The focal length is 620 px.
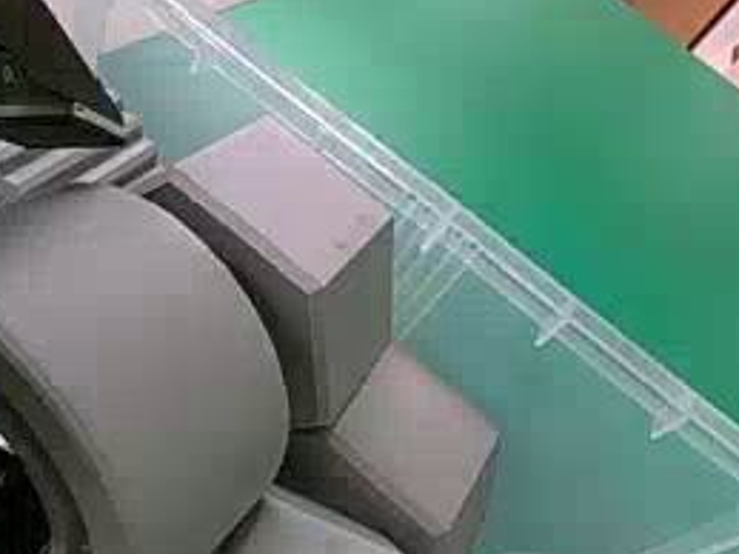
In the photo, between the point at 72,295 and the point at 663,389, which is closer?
the point at 72,295

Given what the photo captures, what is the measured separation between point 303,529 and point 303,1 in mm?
496

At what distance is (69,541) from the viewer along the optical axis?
12.3cm

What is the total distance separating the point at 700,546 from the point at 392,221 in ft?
0.519

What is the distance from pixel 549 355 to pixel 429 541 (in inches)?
2.73

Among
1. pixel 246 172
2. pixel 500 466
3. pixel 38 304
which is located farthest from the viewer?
pixel 500 466

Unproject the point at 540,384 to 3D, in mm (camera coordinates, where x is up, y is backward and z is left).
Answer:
(-36, -206, -58)

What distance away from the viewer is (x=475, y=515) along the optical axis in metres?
0.216

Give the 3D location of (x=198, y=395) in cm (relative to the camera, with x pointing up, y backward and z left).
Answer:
(-2.5, -12.9, 3.6)

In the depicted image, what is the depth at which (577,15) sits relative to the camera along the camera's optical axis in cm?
78.8

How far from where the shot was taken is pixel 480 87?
58.5 centimetres

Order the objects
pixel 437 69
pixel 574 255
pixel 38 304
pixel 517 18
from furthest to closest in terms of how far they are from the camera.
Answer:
pixel 517 18
pixel 437 69
pixel 574 255
pixel 38 304

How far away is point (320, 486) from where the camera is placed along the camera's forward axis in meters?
0.198

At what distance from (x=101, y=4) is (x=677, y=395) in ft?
0.750

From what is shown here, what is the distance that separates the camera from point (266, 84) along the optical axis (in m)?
0.194

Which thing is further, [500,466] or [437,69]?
[437,69]

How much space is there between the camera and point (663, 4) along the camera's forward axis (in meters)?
2.018

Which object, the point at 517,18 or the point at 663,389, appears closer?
the point at 663,389

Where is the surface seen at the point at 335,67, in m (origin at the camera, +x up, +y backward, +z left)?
(0.173, -0.509, 0.028)

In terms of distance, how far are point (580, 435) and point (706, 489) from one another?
4.3cm

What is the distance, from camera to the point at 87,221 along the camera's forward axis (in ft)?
0.439

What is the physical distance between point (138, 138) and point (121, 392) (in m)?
0.122

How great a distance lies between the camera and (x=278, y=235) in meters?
0.160
